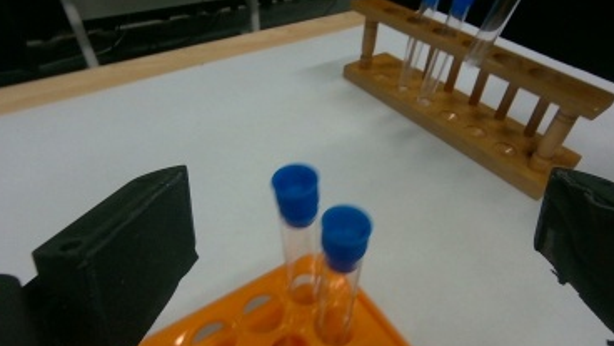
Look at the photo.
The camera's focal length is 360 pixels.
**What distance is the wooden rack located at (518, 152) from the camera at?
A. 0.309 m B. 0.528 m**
A

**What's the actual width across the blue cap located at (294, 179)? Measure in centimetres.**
1.4 cm

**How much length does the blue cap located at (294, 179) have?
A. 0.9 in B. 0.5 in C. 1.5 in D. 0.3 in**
A

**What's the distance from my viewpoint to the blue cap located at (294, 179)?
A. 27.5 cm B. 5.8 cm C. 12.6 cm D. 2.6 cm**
C

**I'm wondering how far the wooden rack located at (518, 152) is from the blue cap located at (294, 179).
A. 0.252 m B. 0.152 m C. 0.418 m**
A

